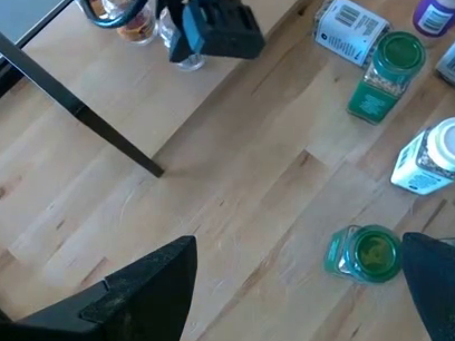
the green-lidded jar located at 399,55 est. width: 4.0 cm
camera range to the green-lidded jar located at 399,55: 31.9 cm
